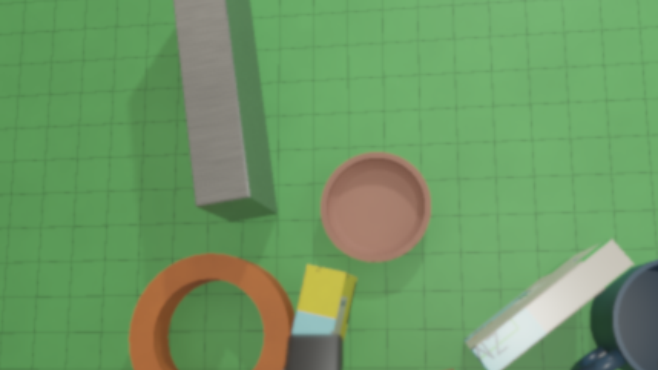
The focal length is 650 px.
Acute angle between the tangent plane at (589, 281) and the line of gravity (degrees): 90°
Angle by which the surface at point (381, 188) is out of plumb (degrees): 90°
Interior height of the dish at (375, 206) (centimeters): 1.1 cm
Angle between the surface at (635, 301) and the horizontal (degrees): 0°
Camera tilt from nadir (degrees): 15°
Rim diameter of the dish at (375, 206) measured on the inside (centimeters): 6.7 cm
